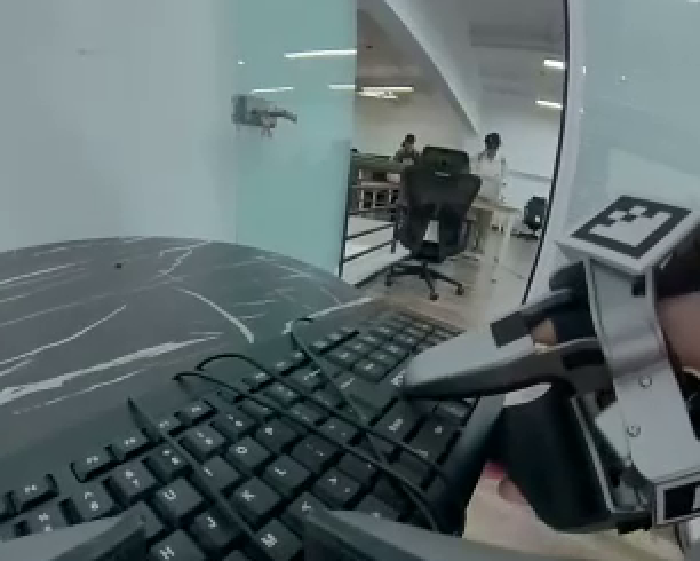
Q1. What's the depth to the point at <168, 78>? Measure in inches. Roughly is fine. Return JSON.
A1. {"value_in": 31}

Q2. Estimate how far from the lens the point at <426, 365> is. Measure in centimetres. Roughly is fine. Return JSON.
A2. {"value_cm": 20}

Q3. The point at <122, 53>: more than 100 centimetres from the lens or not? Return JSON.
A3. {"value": false}

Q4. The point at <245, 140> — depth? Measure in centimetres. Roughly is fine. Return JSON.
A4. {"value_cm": 92}

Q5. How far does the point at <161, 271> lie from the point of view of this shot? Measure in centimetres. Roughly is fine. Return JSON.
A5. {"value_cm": 44}

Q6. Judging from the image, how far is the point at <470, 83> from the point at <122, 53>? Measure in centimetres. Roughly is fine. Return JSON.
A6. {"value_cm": 599}

